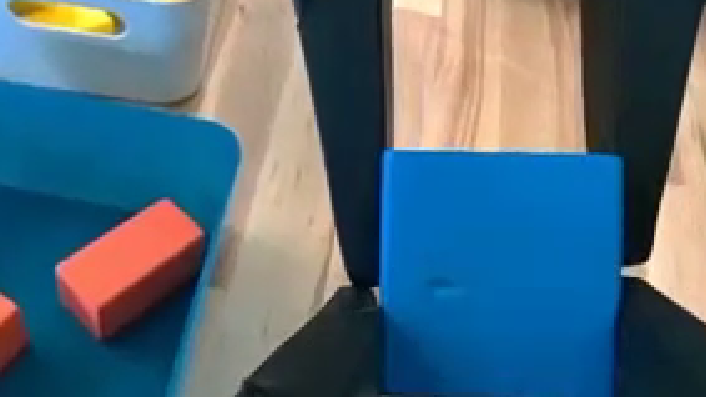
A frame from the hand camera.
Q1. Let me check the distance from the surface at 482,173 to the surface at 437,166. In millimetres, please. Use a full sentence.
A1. The distance separating the surface at 482,173 and the surface at 437,166 is roughly 6 millimetres.

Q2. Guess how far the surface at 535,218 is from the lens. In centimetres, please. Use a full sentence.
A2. The surface at 535,218 has a depth from the camera of 9.6 centimetres.

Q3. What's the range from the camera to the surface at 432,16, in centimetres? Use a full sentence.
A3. The surface at 432,16 sits 55.6 centimetres from the camera.

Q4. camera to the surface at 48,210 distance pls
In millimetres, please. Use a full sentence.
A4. Relative to the camera, the surface at 48,210 sits at a depth of 413 millimetres.

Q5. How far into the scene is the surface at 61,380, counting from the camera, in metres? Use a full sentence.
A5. Measured from the camera, the surface at 61,380 is 0.361 metres away.

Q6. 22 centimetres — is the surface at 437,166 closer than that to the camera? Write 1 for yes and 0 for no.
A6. 1

